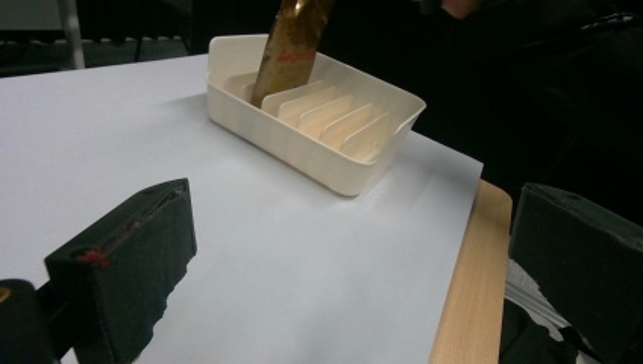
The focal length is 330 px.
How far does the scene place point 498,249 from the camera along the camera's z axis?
0.380 metres

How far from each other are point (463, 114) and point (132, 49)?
2216 mm

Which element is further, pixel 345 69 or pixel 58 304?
pixel 345 69

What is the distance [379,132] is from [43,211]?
0.323 metres

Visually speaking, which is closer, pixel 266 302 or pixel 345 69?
pixel 266 302

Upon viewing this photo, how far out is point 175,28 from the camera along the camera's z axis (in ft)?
7.761

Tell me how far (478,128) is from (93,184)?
2.129ft

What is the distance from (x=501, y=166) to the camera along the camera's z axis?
2.162 ft

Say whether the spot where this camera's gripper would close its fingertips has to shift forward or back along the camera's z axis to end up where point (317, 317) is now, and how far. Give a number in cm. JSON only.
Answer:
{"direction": "forward", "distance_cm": 11.4}

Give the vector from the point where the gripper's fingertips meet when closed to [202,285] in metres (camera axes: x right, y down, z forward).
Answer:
(-0.090, 0.064, 0.109)

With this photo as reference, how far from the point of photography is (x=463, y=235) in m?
0.381

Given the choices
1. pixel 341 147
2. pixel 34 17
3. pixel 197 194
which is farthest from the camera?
pixel 34 17

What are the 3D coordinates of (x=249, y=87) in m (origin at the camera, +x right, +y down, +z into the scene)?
(-0.083, -0.111, 0.386)

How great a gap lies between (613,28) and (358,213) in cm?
27.3

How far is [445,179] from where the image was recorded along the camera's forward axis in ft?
1.468

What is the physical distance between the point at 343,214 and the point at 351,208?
0.015 meters

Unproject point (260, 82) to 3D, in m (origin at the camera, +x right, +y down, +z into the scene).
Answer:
(-0.066, -0.108, 0.359)

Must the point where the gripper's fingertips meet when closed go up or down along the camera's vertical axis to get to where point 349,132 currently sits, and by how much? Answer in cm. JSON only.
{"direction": "up", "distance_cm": 6.2}

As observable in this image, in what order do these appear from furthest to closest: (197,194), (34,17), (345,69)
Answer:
(34,17)
(345,69)
(197,194)

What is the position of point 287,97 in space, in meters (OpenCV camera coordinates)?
(-0.038, -0.097, 0.380)

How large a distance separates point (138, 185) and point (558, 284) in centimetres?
29.4

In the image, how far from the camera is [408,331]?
0.236m

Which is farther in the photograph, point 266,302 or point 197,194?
point 197,194

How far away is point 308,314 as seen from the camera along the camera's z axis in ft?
0.741

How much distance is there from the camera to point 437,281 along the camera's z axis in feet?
0.938

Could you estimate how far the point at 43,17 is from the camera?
55.22 inches

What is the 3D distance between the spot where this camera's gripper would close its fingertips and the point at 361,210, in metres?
0.230
